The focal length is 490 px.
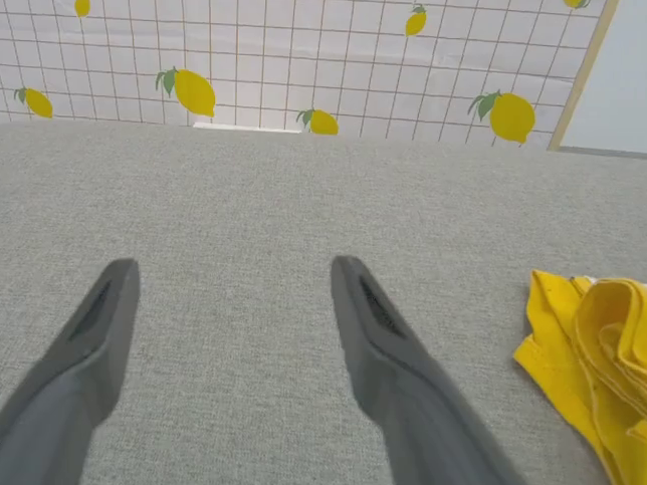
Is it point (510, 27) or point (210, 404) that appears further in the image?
point (510, 27)

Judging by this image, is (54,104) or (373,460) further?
(54,104)

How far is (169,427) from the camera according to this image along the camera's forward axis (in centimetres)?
20.1

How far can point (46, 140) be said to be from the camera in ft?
1.315

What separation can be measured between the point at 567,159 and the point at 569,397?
28.8cm

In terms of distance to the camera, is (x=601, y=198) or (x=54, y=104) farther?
(x=54, y=104)

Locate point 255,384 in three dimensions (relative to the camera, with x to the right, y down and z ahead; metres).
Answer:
(-0.031, 0.065, 0.223)

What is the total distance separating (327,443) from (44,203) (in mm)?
248

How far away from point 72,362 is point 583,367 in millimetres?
229

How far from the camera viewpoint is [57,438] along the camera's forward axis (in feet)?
0.202

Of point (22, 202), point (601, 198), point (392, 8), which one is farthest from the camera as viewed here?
point (392, 8)

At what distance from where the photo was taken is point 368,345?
0.090m

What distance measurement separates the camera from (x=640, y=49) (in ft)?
3.515

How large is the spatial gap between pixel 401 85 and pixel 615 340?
766 millimetres

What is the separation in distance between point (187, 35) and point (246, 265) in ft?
2.347

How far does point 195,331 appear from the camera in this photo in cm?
24.0

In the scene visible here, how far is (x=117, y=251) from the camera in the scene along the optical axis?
0.279 meters

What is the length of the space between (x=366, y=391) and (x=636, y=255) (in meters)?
0.305

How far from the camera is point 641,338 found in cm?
22.2

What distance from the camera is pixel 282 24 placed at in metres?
0.849

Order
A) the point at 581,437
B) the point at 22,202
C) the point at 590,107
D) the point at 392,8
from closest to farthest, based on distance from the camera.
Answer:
the point at 581,437
the point at 22,202
the point at 392,8
the point at 590,107

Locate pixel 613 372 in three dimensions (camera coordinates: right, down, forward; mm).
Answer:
(118, 54, 227)

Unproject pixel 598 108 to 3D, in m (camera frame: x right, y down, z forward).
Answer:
(0.565, -0.280, 1.143)
